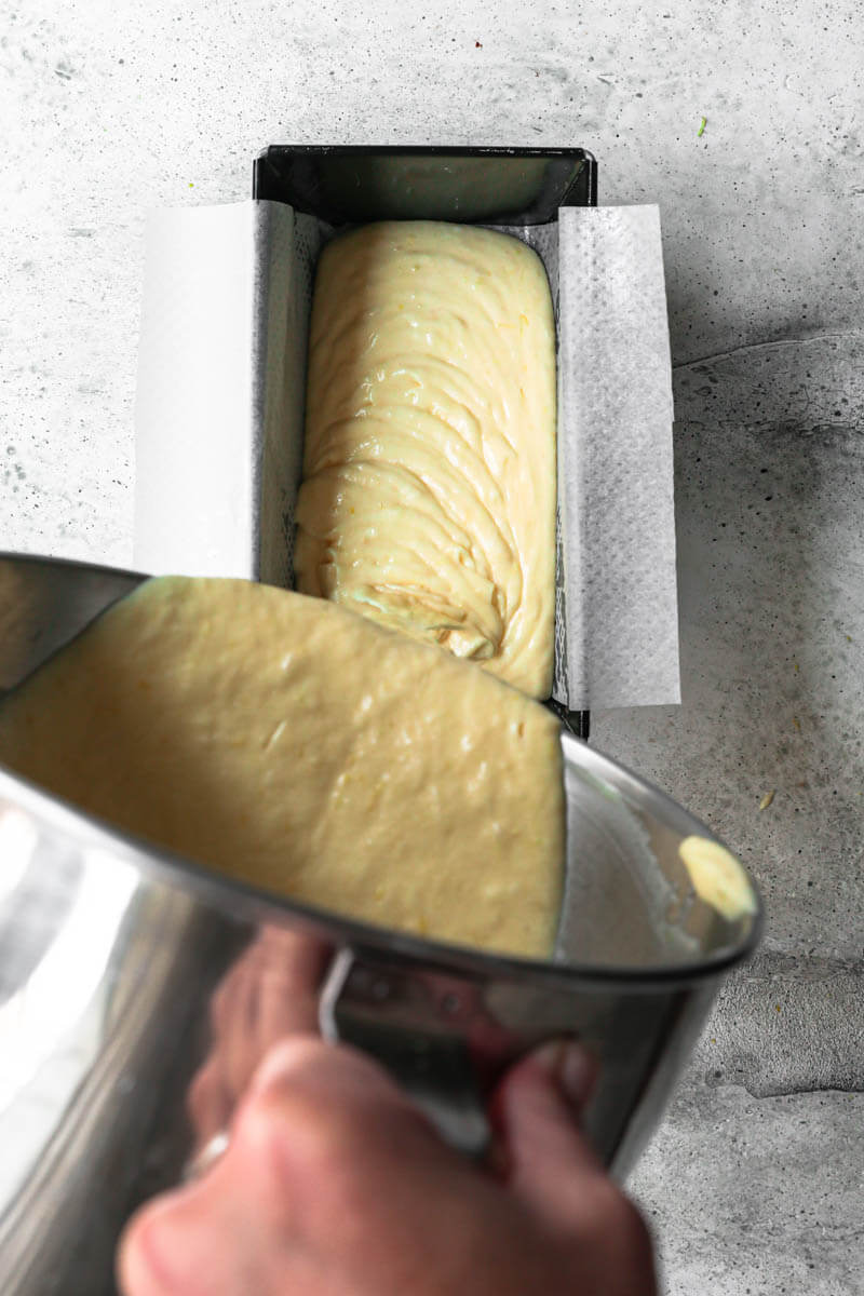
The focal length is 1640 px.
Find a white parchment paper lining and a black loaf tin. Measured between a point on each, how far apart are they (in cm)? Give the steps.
White parchment paper lining: pixel (261, 391), depth ≈ 59.7 cm
Black loaf tin: pixel (429, 196), depth ≈ 65.0 cm
Offset across the image ≈ 10.5 cm
Depth offset = 65.0 - 59.7 = 5.3 cm
Distance = √(offset across the image² + depth offset²) = √(10.5² + 5.3²) = 11.8 cm
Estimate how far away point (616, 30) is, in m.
0.678
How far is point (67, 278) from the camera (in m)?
0.682
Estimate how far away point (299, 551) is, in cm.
64.4
